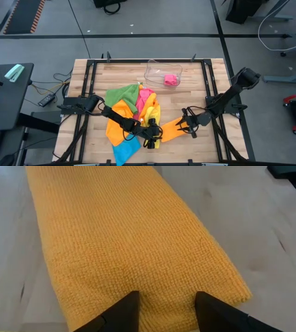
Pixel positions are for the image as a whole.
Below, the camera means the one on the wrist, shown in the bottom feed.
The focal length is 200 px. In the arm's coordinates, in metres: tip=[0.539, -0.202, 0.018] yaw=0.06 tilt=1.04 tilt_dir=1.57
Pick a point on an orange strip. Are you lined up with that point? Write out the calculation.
Orange strip: pixel (164, 288)
Where the gripper would land if it went straight down: (171, 302)
Offset right in the image ≈ -0.005 m
Offset up in the image ≈ 0.007 m
Image right, in the arm's axes = (cos(yaw), sin(yaw)) = (cos(0.06), sin(0.06)) = (0.998, 0.060)
Image up, in the arm's axes = (-sin(yaw), cos(yaw)) = (-0.060, 0.998)
Move = offset right × image right + offset up × image up = -0.005 × (0.998, 0.060) + 0.007 × (-0.060, 0.998) = (-0.005, 0.007) m
Goal = tip + move = (0.539, -0.202) + (-0.005, 0.007) = (0.534, -0.195) m
Distance to move = √((-0.005)² + 0.007²) = 0.009 m
Lined up (within 0.02 m)? 0.009 < 0.02, so yes
